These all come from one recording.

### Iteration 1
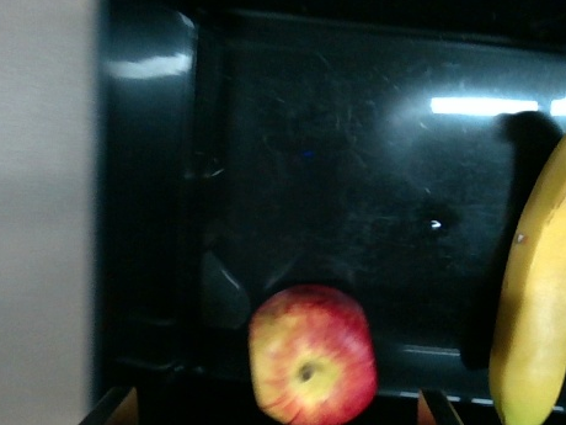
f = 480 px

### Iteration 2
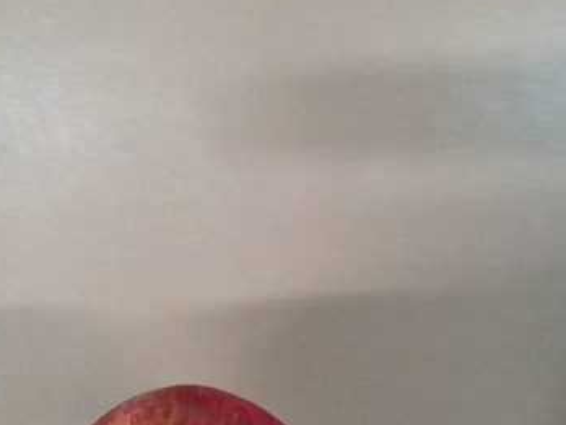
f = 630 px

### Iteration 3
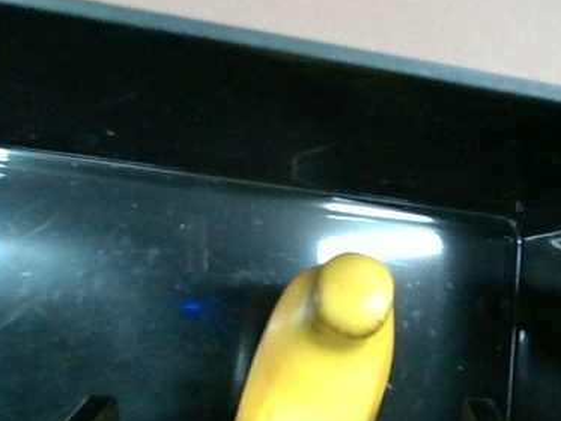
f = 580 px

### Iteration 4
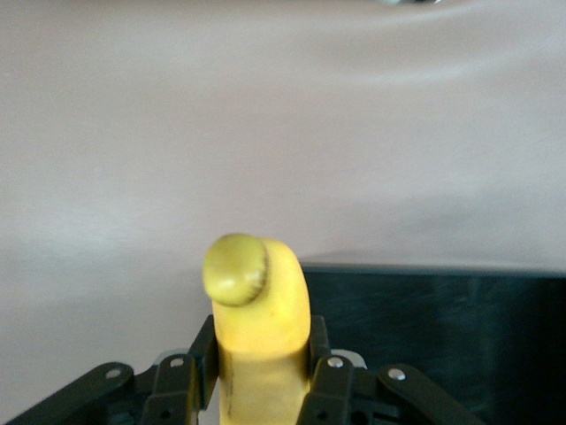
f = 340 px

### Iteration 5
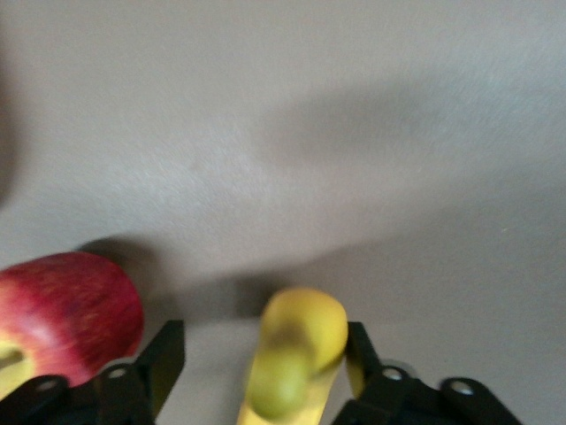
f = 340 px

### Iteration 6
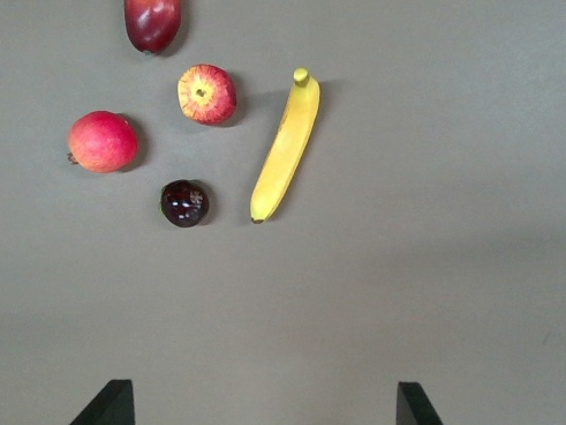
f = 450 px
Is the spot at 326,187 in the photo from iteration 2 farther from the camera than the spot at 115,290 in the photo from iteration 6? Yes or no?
No
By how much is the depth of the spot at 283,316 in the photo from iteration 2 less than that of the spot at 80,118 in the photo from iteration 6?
0.344 meters
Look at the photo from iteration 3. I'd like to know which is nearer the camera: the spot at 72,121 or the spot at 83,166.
The spot at 72,121
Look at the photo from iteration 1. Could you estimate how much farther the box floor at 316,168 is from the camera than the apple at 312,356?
0.056 meters
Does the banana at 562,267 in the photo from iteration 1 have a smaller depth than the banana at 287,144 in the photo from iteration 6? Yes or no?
Yes
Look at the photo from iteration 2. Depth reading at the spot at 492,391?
0.274 meters
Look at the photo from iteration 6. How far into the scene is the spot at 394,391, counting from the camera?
0.620 meters
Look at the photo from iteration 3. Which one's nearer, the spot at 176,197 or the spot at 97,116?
The spot at 97,116
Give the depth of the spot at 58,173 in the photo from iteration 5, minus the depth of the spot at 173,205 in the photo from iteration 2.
-0.075 meters
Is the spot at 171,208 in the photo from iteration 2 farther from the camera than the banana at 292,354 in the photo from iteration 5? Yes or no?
Yes
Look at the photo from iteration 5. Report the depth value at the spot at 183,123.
0.168 meters
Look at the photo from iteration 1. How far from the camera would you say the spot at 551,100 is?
0.264 meters
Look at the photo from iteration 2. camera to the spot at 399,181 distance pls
0.257 meters
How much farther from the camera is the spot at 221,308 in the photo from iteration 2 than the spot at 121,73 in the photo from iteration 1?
0.060 meters
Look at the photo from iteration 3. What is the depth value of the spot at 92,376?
0.192 meters
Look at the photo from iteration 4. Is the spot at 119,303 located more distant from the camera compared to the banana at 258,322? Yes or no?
Yes
